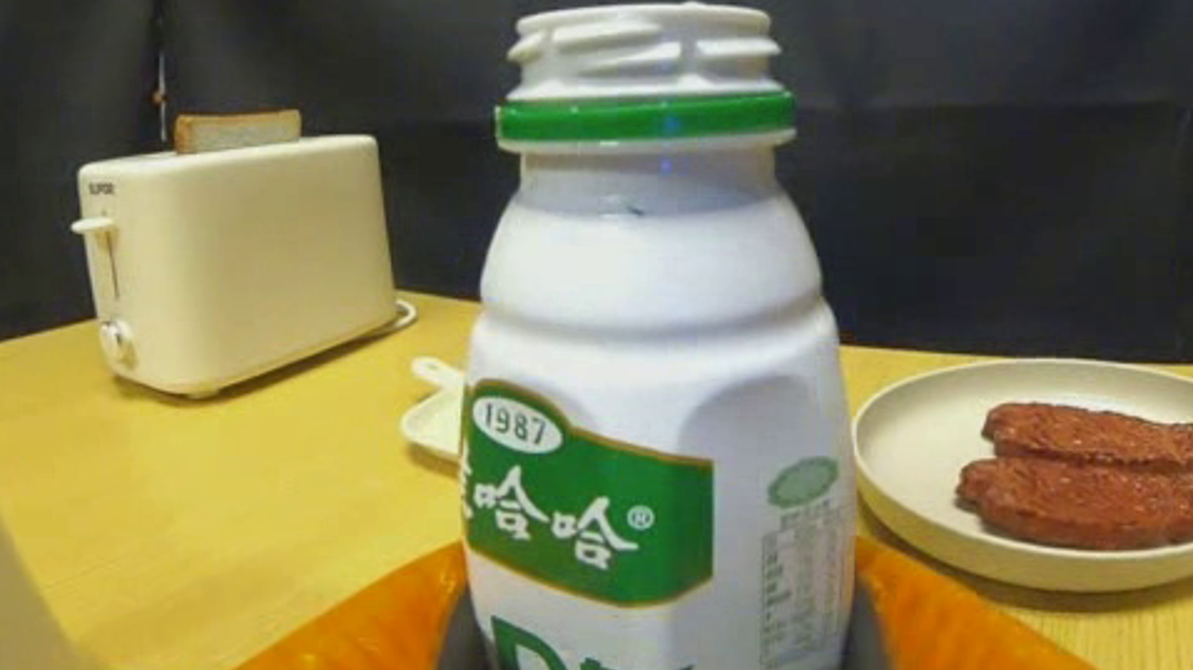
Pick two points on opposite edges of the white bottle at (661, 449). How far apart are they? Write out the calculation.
Real size ≈ 4.8 cm
Opposite edges: (464, 449), (848, 449)
Size in pixels = 848 − 464 = 384 px
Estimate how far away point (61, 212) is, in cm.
93.4
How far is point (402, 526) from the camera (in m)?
0.328
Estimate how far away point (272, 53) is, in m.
1.001
